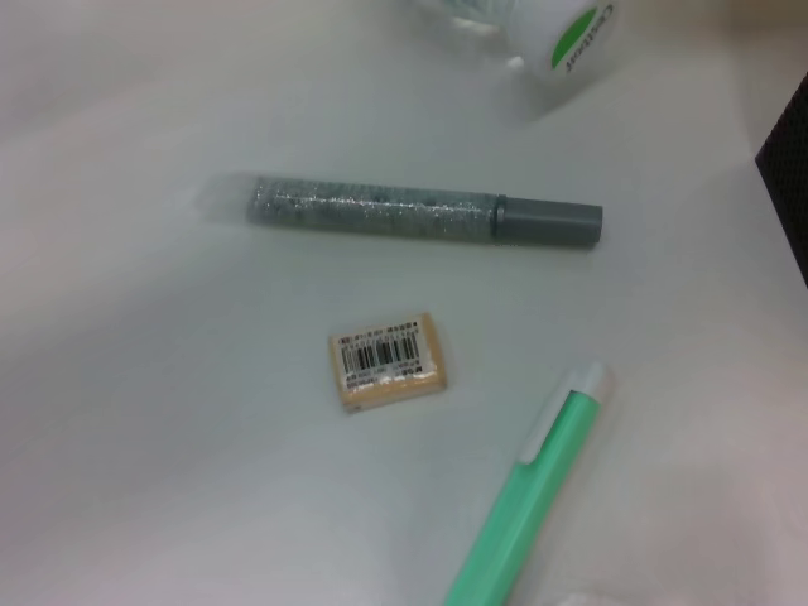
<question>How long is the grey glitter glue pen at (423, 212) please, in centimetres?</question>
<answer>13.1</answer>
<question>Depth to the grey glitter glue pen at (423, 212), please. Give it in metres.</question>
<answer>0.238</answer>
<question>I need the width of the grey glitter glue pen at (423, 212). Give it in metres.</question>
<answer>0.016</answer>
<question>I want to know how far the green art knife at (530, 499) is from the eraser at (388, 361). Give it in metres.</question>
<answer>0.055</answer>
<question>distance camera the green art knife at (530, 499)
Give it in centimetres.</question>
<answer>20.3</answer>
